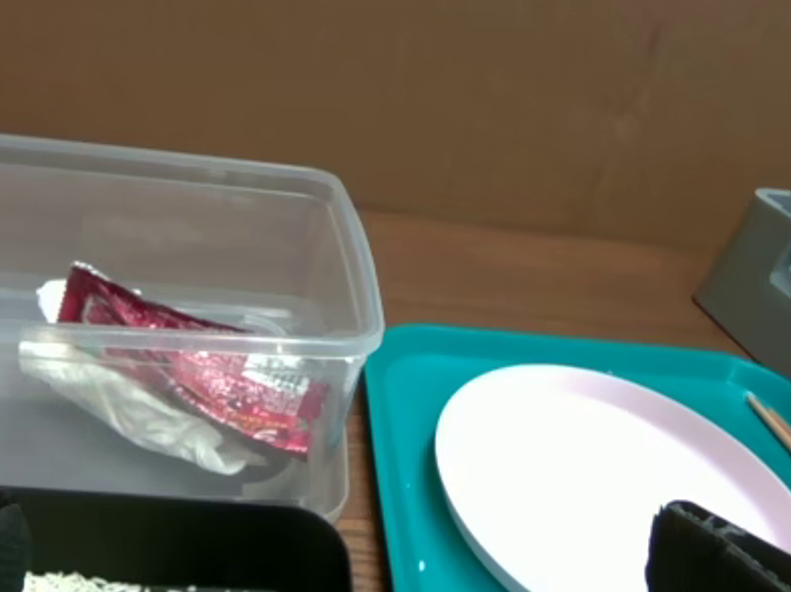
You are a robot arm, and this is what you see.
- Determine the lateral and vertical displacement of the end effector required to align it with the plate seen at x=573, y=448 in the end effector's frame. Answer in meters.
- 0.129 m to the right, then 0.162 m down.
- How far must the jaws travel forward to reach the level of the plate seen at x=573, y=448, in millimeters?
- About 217 mm.
